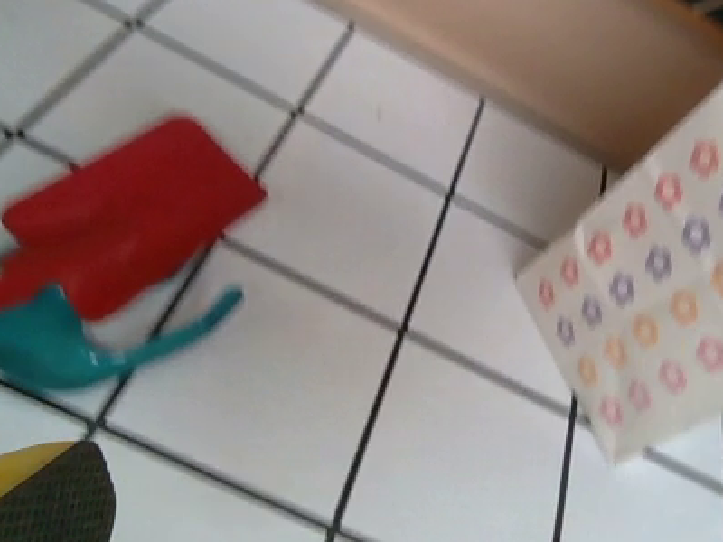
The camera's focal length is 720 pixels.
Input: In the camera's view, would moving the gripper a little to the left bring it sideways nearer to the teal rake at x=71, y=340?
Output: yes
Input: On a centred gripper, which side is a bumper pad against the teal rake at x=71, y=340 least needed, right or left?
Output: right
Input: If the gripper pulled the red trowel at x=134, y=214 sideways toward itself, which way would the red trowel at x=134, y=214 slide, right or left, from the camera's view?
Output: right
